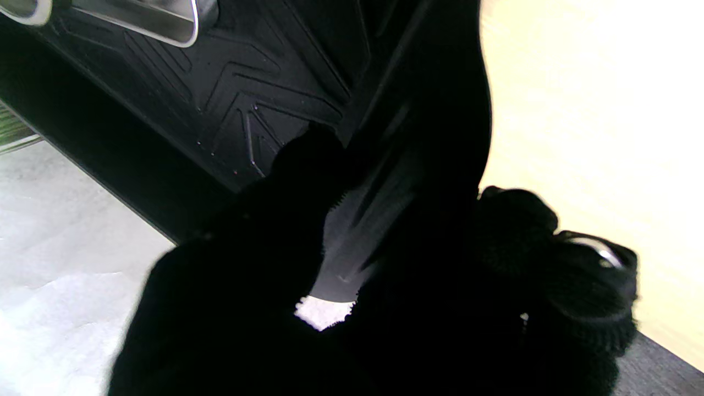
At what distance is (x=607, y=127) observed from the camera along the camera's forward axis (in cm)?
24.8

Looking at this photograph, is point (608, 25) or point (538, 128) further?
point (538, 128)

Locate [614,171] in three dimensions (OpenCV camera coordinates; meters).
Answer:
(0.235, -0.027, 0.271)

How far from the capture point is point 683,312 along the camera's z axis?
339mm

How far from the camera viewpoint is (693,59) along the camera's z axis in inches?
7.57

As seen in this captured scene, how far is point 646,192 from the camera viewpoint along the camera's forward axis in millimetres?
268

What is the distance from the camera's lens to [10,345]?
257 mm

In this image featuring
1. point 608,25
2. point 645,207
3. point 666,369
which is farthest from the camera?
point 666,369

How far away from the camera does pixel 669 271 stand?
31.2cm

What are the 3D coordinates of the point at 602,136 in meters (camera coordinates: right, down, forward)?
(0.211, -0.056, 0.255)

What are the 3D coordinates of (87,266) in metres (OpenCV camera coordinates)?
(-0.273, 0.066, 0.301)

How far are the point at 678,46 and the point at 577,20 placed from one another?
0.064m

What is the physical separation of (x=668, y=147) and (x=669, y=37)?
0.090 meters

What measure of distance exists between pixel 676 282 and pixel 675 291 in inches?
0.66

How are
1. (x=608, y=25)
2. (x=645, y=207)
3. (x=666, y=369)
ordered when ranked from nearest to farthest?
(x=608, y=25) → (x=645, y=207) → (x=666, y=369)

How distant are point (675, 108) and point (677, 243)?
153mm

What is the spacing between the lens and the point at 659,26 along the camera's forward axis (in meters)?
0.190

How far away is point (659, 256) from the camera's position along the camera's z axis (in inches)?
12.01

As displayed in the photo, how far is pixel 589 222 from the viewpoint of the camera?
32.1 centimetres

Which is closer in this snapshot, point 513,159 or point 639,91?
point 639,91

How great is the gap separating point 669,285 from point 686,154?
180 mm

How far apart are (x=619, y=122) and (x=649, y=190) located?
0.078 meters

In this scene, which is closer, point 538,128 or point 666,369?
point 538,128
